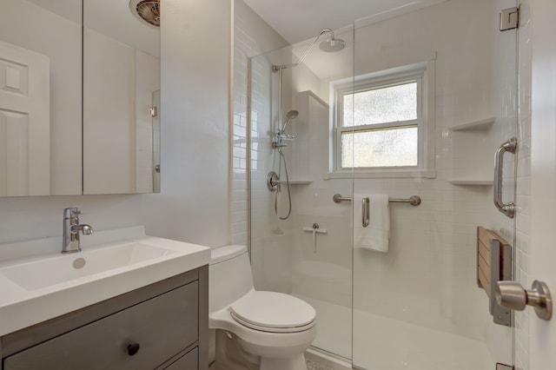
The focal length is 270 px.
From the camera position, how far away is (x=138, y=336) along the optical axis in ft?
2.75

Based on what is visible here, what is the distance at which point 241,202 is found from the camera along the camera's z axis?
78.6 inches

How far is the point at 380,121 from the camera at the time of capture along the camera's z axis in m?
2.29

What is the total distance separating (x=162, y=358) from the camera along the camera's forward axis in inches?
35.8

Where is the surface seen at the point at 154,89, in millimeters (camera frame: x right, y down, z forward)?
(-610, -473, 1346)

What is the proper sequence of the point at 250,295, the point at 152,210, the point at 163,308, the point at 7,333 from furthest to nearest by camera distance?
the point at 250,295, the point at 152,210, the point at 163,308, the point at 7,333

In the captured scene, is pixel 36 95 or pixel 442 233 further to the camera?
pixel 442 233

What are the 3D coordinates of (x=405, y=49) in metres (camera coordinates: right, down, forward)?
(1.00, -1.07, 2.14)

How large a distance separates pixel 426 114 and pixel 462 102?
23cm

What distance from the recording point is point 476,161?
190cm

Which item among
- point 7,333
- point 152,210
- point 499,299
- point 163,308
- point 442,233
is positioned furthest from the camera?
point 442,233

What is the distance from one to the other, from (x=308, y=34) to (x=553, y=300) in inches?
98.2

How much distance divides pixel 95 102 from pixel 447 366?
240 cm

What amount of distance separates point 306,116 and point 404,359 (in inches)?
73.6

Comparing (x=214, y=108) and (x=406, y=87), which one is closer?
(x=214, y=108)

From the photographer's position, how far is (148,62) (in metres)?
1.32

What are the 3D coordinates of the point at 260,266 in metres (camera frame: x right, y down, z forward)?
(-0.14, 0.65, 2.18)

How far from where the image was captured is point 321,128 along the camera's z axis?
2.27 metres

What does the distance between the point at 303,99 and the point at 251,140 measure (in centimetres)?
59

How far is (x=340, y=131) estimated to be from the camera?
2275mm

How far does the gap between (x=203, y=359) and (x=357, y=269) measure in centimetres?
157

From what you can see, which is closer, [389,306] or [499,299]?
[499,299]

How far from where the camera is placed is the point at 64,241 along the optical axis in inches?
39.6
